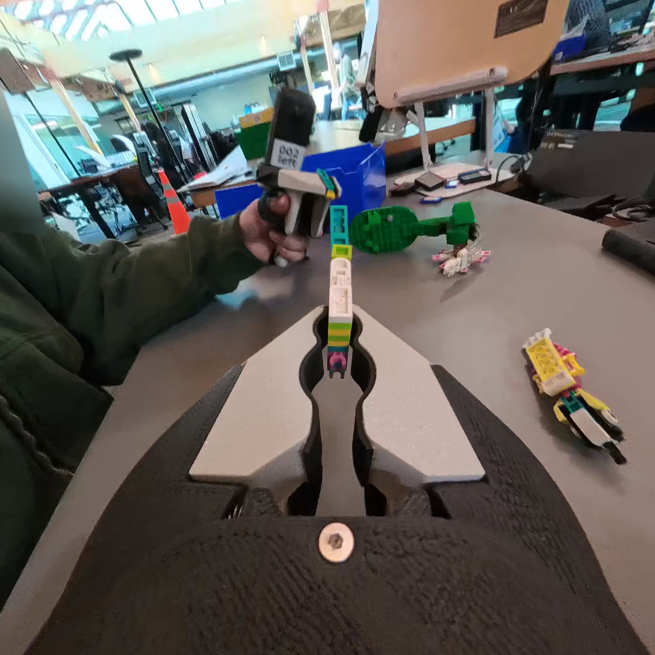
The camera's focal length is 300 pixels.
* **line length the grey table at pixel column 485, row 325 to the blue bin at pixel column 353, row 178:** 32.0cm
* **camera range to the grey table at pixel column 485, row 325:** 26.4cm
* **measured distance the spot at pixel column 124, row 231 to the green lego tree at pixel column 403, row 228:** 545.7cm
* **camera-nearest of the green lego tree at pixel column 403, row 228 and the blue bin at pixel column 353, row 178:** the green lego tree
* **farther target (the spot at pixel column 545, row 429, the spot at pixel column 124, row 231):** the spot at pixel column 124, row 231
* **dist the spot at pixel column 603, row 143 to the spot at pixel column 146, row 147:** 537.6cm
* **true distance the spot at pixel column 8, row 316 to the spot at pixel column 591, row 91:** 238.2cm
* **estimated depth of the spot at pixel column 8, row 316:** 27.6cm
